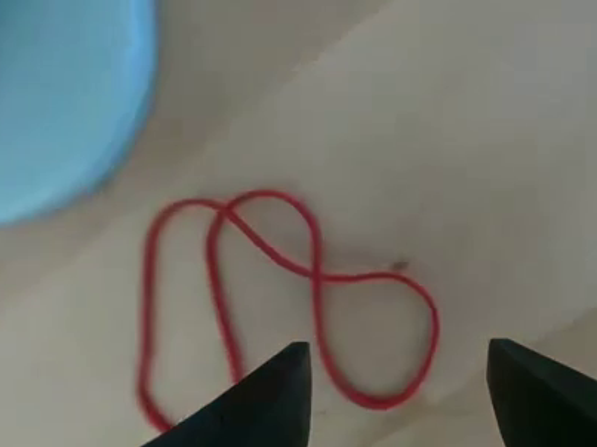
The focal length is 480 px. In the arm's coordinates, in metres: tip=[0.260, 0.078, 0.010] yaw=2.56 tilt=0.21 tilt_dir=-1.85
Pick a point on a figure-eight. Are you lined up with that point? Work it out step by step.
Figure-eight: pixel (317, 277)
Going straight down, the gripper lands at: (394, 326)
Gap right in the picture: about -0.022 m
Gap up in the picture: about 0.013 m
Picture right, in the arm's axes = (cos(yaw), sin(yaw)) = (cos(2.56), sin(2.56)) = (-0.836, 0.549)
Picture up, in the arm's axes = (-sin(yaw), cos(yaw)) = (-0.549, -0.836)
Move = gap right * picture right + gap up * picture up = -0.022 * (-0.836, 0.549) + 0.013 * (-0.549, -0.836) = (0.011, -0.023) m
New position = tip + move = (0.260, 0.078) + (0.011, -0.023) = (0.271, 0.055) m
Distance to move = sqrt(0.011^2 + (-0.023)^2) = 0.025 m
Lined up (within 0.02 m)? 0.025 >= 0.02, so no
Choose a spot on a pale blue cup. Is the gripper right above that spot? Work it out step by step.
Pale blue cup: pixel (8, 96)
Going straight down, the gripper lands at: (394, 326)
Gap right in the picture: about -0.100 m
Gap up in the picture: about 0.061 m
Picture right, in the arm's axes = (cos(yaw), sin(yaw)) = (cos(2.56), sin(2.56)) = (-0.836, 0.549)
Picture up, in the arm's axes = (-sin(yaw), cos(yaw)) = (-0.549, -0.836)
Move = gap right * picture right + gap up * picture up = -0.100 * (-0.836, 0.549) + 0.061 * (-0.549, -0.836) = (0.050, -0.106) m
New position = tip + move = (0.260, 0.078) + (0.050, -0.106) = (0.310, -0.028) m
Distance to move = sqrt(0.050^2 + (-0.106)^2) = 0.117 m
Lined up (within 0.02 m)? 0.117 >= 0.02, so no
